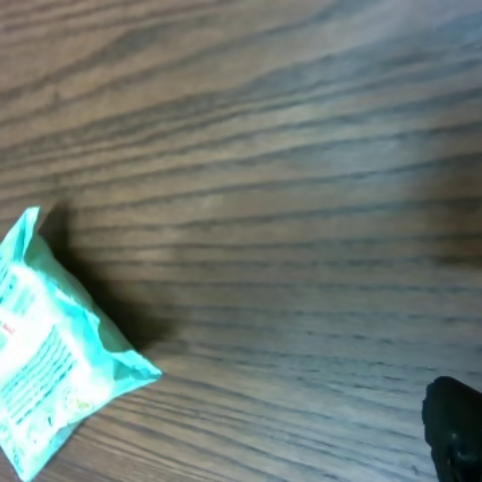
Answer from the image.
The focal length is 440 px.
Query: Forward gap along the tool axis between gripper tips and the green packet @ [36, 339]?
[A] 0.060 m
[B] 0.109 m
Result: [A]
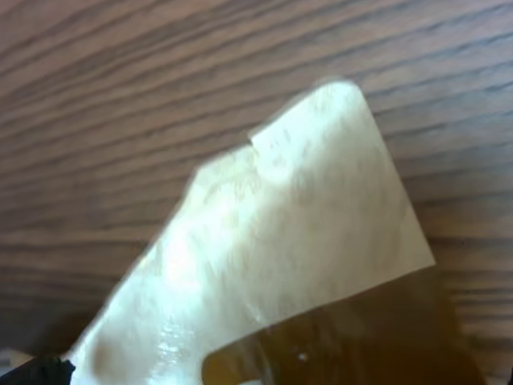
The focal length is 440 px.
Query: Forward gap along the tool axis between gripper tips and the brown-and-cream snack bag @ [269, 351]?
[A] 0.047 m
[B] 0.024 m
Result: [A]
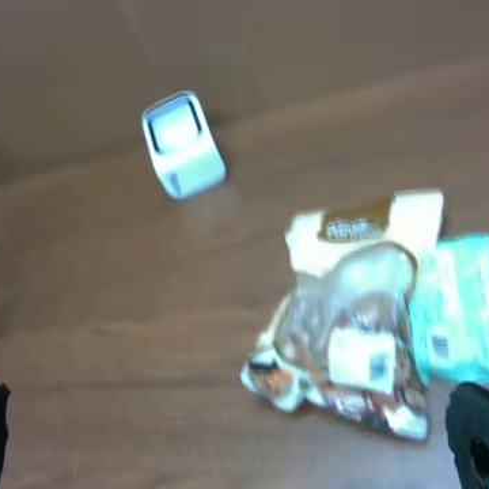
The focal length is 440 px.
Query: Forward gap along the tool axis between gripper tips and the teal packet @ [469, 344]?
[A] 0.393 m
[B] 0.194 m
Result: [B]
